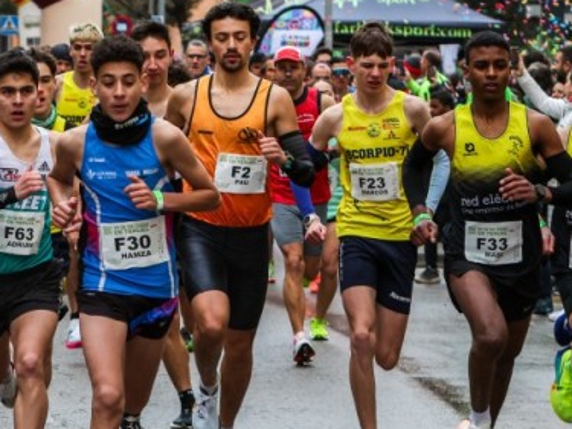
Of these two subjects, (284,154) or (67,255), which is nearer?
(284,154)

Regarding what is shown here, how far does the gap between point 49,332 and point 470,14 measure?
68.6ft

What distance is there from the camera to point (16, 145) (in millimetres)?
8794

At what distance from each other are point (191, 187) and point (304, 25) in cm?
1651

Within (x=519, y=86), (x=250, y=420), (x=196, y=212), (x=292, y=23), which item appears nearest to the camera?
(x=196, y=212)

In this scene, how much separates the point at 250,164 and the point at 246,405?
7.83 feet

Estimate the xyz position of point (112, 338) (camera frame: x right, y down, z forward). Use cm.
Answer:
(-65, 46, 800)

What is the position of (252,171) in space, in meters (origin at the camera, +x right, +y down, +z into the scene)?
(-0.15, -0.19, 9.34)

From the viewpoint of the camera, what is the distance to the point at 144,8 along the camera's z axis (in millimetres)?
51508

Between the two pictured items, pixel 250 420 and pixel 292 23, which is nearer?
pixel 250 420

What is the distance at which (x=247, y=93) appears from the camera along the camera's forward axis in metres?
9.61

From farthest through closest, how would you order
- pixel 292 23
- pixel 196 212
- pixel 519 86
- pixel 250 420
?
pixel 292 23 → pixel 519 86 → pixel 250 420 → pixel 196 212

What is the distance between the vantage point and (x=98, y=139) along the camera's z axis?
27.0 ft

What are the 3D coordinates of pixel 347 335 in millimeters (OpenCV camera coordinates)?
(418, 828, 14882)

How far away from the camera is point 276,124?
952cm

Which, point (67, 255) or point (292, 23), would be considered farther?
point (292, 23)

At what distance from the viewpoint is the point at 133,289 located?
8.14m

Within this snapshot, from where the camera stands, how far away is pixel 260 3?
2715cm

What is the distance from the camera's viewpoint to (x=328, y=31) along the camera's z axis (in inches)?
827

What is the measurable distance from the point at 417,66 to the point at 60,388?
12849 mm

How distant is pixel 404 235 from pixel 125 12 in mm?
42779

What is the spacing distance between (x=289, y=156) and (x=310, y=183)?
0.17 m

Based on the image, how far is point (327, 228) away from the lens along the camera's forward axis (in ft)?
48.4
